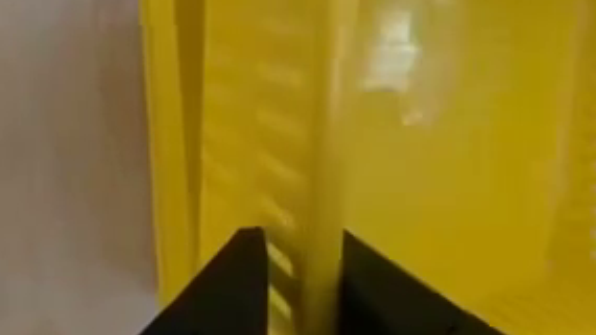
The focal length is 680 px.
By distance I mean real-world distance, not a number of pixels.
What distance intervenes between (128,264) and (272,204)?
0.111 metres

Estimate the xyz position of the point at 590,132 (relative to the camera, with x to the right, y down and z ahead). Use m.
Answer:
(0.084, -0.010, 0.207)

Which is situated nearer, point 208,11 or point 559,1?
point 208,11

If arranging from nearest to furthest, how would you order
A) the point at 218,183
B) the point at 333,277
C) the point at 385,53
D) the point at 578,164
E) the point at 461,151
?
the point at 333,277
the point at 218,183
the point at 385,53
the point at 461,151
the point at 578,164

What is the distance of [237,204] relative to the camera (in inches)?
4.44

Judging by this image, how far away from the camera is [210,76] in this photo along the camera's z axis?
12.2 centimetres

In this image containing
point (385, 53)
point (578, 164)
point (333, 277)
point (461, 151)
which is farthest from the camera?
point (578, 164)

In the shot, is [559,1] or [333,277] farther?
[559,1]

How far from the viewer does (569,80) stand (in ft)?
0.666

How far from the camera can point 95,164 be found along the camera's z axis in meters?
0.186

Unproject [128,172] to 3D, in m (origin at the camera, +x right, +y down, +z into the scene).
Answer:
(-0.049, 0.001, 0.192)

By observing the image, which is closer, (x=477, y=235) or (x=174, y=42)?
(x=174, y=42)

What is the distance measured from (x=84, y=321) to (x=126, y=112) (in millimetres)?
62

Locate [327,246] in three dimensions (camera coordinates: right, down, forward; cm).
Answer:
(0.3, 1.0, 8.8)

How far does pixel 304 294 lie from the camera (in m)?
0.089

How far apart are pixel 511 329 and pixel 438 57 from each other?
0.248ft

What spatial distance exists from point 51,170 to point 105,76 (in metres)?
0.030

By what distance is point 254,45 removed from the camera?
104 mm

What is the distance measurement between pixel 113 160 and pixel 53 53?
0.034 meters

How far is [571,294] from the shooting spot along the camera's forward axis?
205 mm

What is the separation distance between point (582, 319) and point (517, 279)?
0.021 m

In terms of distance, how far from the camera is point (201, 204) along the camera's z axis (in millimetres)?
131

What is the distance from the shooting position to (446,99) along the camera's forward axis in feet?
0.599
